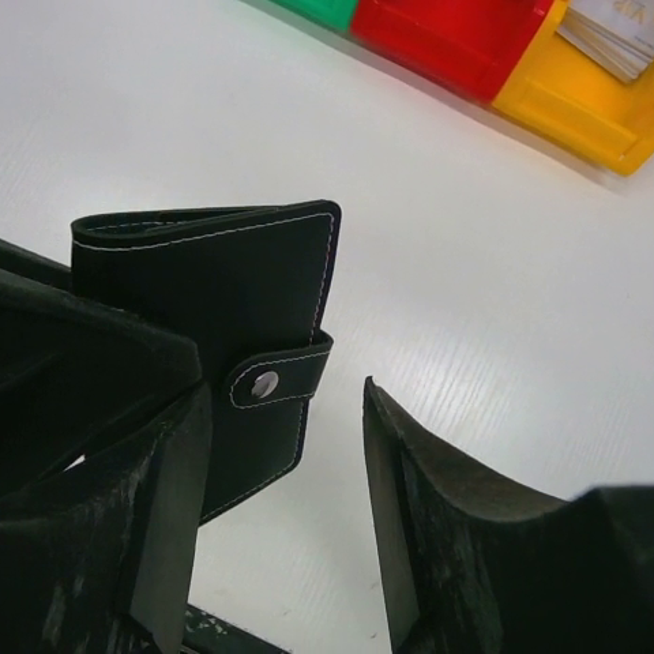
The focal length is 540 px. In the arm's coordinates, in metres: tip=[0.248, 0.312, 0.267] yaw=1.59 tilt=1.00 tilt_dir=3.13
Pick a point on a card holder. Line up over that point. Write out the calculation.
Card holder: pixel (236, 278)
Spot straight below the gripper: (285, 400)
Gap right in the picture ≈ -0.012 m
Gap up in the picture ≈ 0.031 m
Picture right, in the arm's axes = (cos(yaw), sin(yaw)) = (cos(1.59), sin(1.59)) = (-0.019, 1.000)
Picture up, in the arm's axes = (-sin(yaw), cos(yaw)) = (-1.000, -0.019)
Move = gap right * picture right + gap up * picture up = -0.012 * (-0.019, 1.000) + 0.031 * (-1.000, -0.019) = (-0.031, -0.013) m
Target = tip + move = (0.248, 0.312) + (-0.031, -0.013) = (0.217, 0.299) m
Length of the move = sqrt((-0.031)^2 + (-0.013)^2) = 0.034 m
Lined up already (within 0.02 m)? 0.034 >= 0.02, so no
